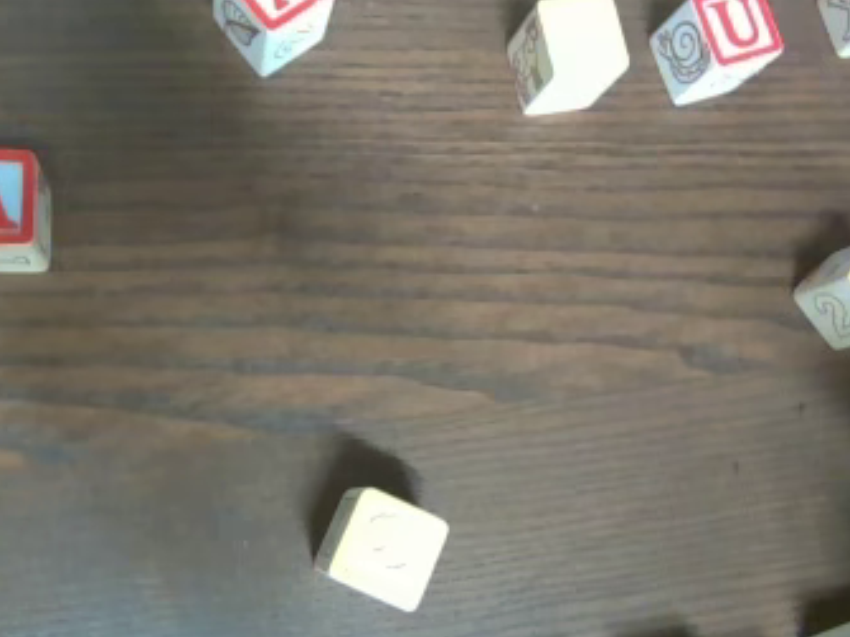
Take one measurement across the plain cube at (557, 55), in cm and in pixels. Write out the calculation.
Real span ≈ 3.9 cm
Endpoints: (513, 66), (622, 39)
Apparent span = √((622 − 513)² + (66 − 39)²) = 112 px
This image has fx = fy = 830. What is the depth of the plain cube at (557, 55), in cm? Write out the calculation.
Distance from the camera = focal length × real span ÷ apparent span = 830 × 3.9 ÷ 112 = 28.9 cm
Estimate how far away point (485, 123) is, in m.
0.312
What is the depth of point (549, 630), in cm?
29.3
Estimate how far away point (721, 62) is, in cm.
29.7
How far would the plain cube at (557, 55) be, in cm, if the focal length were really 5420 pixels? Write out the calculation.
Distance from the camera = focal length × real span ÷ apparent span = 5420 × 3.9 ÷ 112 = 188.7 cm
